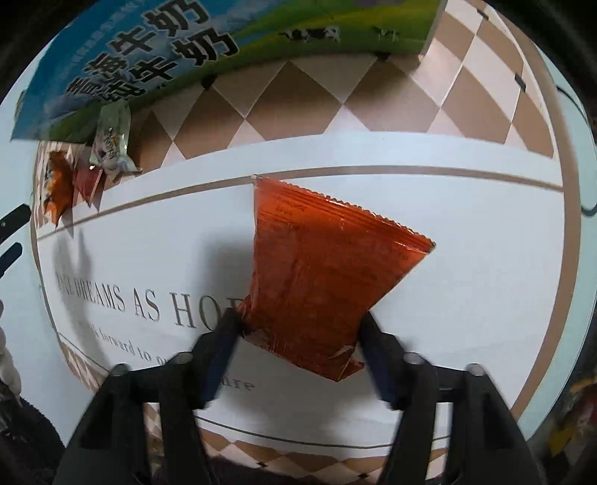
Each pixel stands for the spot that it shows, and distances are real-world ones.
Checking: how far is pixel [237, 418] from pixel [243, 166]? 204 mm.
Distance of pixel [395, 160] from camera < 47 mm? No.
Looking at this photo, what's the depth of pixel [237, 418]? 163 mm.
